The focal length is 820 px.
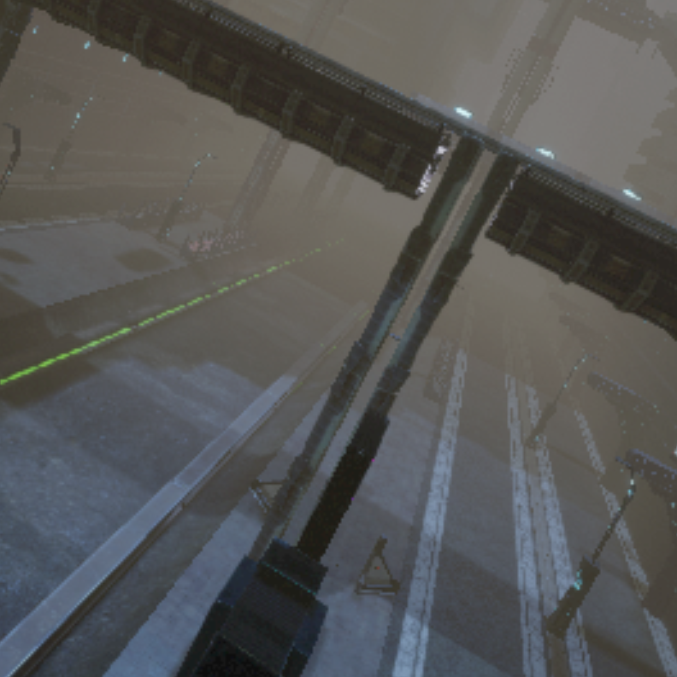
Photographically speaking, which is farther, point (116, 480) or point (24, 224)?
point (24, 224)

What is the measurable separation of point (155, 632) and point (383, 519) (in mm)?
11184

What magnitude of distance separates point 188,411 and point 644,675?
16.9 meters

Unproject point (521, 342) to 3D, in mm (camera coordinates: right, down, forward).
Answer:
(15579, -197, 71329)

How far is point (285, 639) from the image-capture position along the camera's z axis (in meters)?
13.9

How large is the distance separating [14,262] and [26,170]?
1548 cm

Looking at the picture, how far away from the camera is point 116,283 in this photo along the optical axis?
35796mm

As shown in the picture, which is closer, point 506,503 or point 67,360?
point 67,360

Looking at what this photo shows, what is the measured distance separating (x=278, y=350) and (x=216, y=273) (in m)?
8.45

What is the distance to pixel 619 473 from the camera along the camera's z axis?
4316cm

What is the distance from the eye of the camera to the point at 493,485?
35933 mm

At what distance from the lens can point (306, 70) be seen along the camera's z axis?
1735 centimetres

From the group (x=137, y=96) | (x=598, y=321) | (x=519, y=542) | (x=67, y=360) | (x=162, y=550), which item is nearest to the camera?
(x=162, y=550)

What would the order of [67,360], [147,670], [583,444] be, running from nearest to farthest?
[147,670], [67,360], [583,444]

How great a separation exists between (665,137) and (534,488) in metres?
45.3

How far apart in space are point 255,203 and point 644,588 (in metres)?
34.9

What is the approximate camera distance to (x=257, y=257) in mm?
56251

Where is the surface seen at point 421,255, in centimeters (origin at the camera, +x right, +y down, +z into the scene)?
(185, -196, 1831)

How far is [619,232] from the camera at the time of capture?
16.9 meters

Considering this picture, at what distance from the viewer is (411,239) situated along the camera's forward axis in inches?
721

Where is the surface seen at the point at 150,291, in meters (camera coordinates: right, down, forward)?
(-8.96, -2.47, 38.92)

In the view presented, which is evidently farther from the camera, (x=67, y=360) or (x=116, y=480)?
(x=67, y=360)

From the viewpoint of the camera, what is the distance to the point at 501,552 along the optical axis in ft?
99.3
